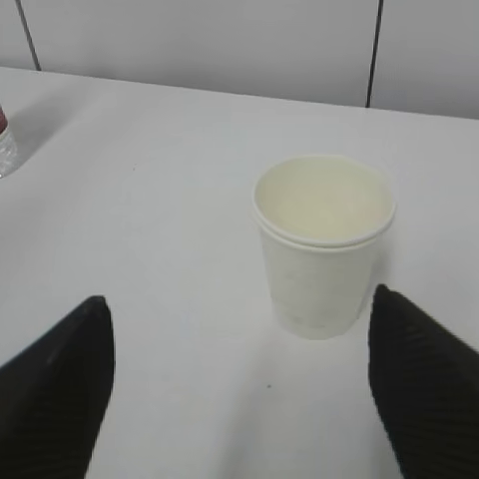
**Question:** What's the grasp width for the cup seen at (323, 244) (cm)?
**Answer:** Approximately 6.1 centimeters

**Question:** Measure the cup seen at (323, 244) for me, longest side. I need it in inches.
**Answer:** Approximately 4.0 inches

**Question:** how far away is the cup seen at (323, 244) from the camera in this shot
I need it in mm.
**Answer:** Approximately 226 millimeters

